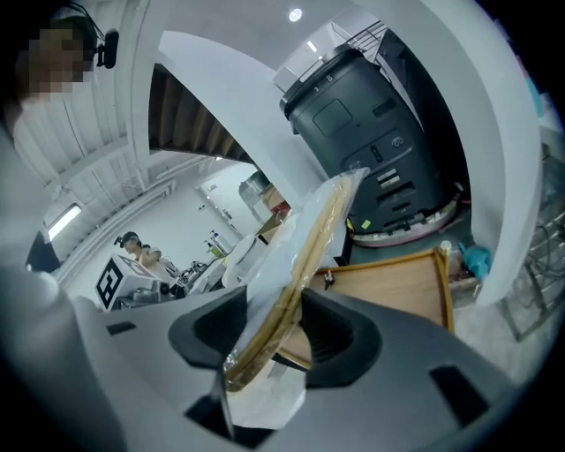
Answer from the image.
**Which of pixel <192, 220> or the slippers at <300, 270> is the shorter distance from the camera?**
the slippers at <300, 270>

**What's the range from the camera to pixel <214, 215> (m)?**
~3.12 m

**pixel <174, 225> further than 1 m from cam
Reply YES or NO.**
YES

**Which of pixel <220, 342> and pixel <238, 154> is at the front, depth-wise?**
pixel <220, 342>

**How far does the camera sit from pixel <356, 159> (m)?**
~0.54 m

**From the camera, how far is pixel <244, 158> (m)?**
~2.49 m

